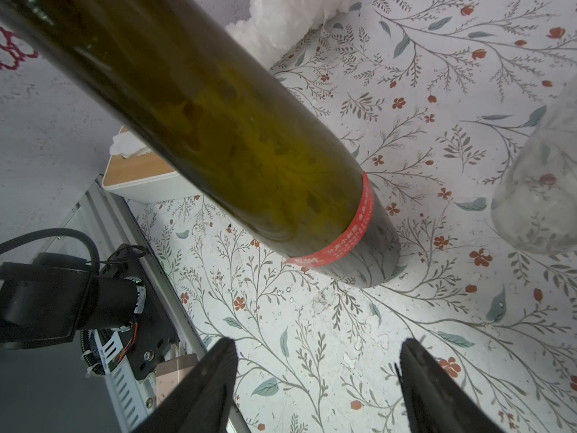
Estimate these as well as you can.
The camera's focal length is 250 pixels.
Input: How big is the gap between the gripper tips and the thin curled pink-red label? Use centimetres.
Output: 6.5 centimetres
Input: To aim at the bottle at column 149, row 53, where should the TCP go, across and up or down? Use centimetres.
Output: left: 5.3 centimetres / up: 9.5 centimetres
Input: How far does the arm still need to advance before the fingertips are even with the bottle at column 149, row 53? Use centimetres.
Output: 2.5 centimetres
